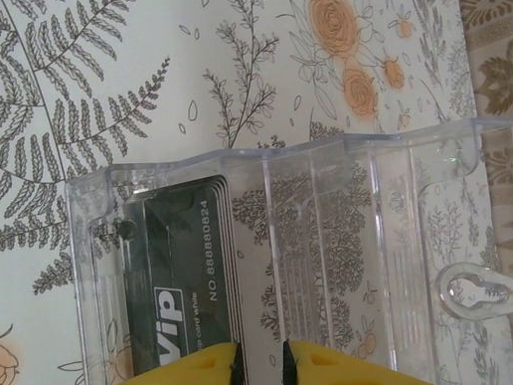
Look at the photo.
Looking down from my wrist, is the dark card @ (172, 274) off to my left? yes
Find the depth of the dark card @ (172, 274). 4.6 inches
